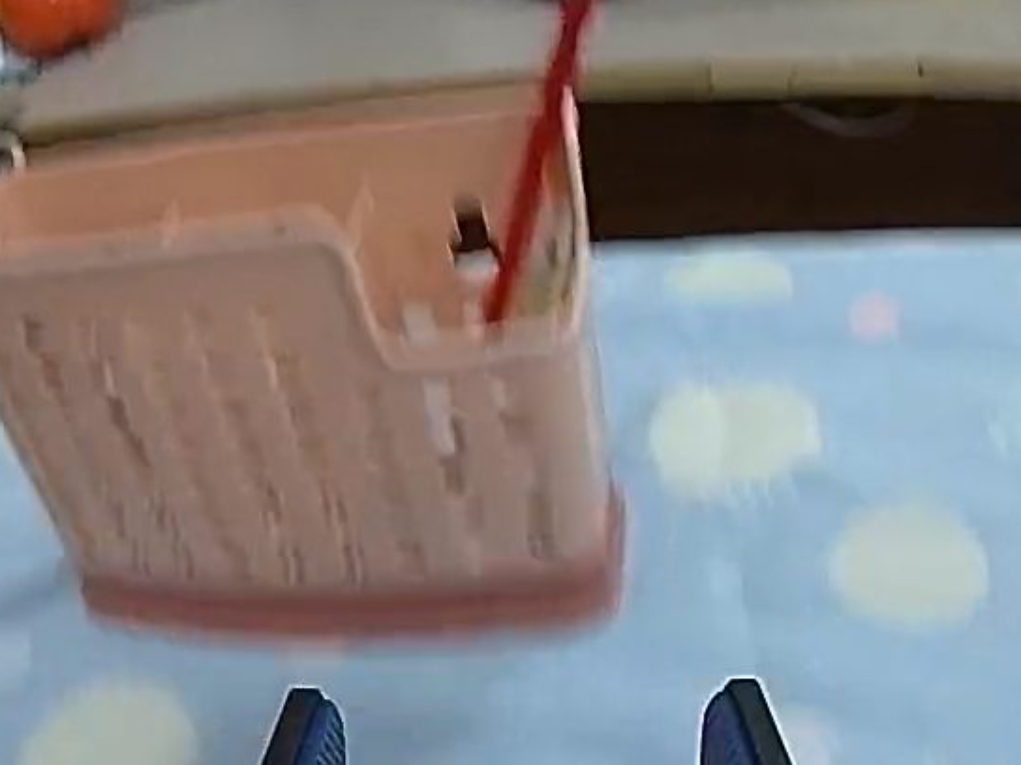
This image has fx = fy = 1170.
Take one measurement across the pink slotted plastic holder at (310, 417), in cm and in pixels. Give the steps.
Physical span ≈ 15.6 cm
Edges: (248, 127), (305, 632)
Apparent span = √((305 − 248)² + (632 − 127)²) = 508 px
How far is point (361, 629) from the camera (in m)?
0.358
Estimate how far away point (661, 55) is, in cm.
62.8
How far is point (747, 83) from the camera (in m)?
0.615
